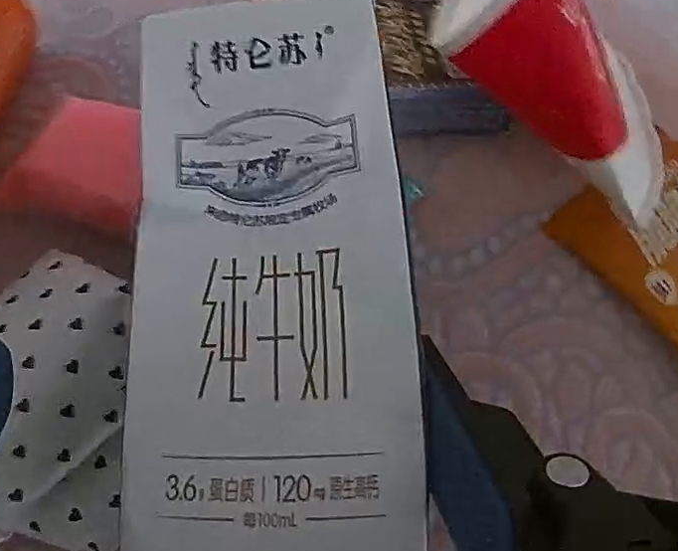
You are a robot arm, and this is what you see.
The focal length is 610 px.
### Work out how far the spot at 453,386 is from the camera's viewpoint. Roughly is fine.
10cm.

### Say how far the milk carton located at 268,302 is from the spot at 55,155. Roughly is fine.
9cm.

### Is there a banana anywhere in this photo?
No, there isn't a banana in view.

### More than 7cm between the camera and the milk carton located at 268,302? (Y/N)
Y.

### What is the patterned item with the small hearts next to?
It is next to the milk carton, on its left side.

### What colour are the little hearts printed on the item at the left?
Black

